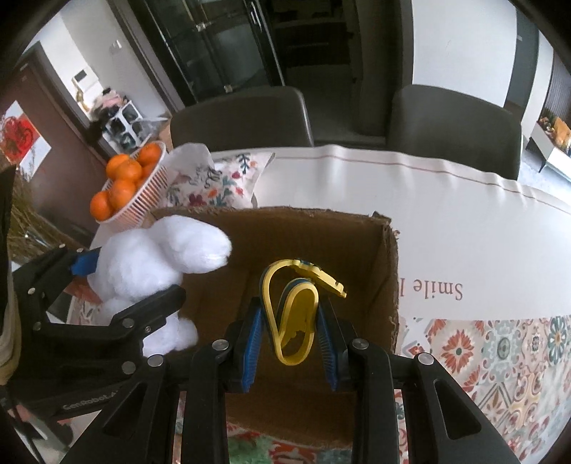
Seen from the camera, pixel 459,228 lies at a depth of 26.9 centimeters.
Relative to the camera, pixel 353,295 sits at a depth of 23.8 centimeters.
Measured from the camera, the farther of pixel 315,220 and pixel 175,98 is pixel 175,98.
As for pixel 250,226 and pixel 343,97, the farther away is pixel 343,97.
